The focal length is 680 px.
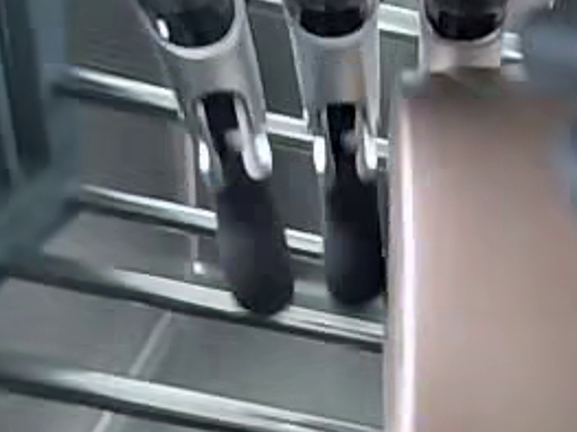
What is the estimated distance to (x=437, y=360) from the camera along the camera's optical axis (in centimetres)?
10.0

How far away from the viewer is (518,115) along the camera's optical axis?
10.7cm

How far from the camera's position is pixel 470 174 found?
0.10m

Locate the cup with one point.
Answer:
(496, 340)

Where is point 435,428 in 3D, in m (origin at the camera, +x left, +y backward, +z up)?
(-0.022, -0.099, -0.033)

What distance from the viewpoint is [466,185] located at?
0.10 m

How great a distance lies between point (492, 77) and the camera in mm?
117

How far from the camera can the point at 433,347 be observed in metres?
0.10

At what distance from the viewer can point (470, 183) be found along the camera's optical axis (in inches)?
4.04

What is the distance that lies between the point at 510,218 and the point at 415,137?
0.067 feet

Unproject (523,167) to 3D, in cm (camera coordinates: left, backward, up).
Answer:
(-3.6, -10.1, 0.8)

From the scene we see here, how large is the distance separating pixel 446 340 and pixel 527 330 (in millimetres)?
13

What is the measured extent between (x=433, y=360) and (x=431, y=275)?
0.043 feet

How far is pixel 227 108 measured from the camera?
147 millimetres
